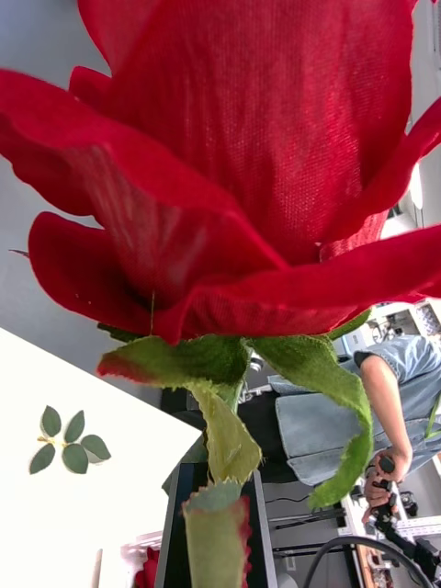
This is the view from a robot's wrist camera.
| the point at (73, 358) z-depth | 61.9 cm. |
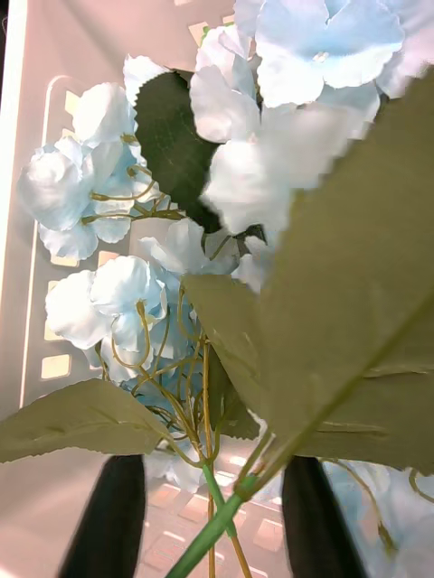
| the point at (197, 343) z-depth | 19.0 cm. |
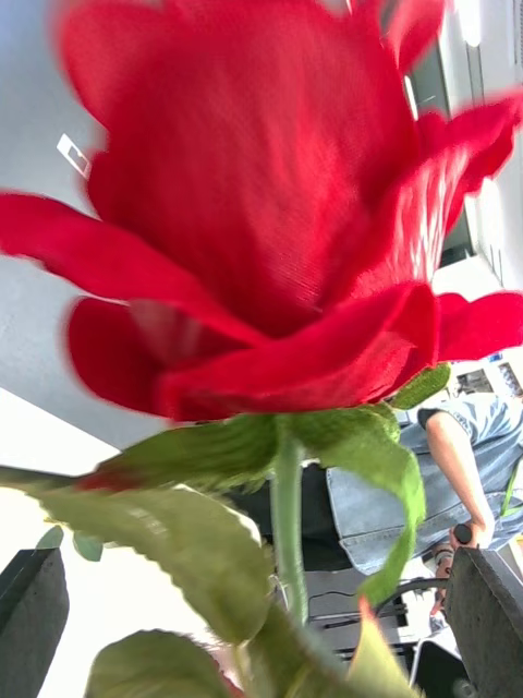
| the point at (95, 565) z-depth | 54.4 cm. |
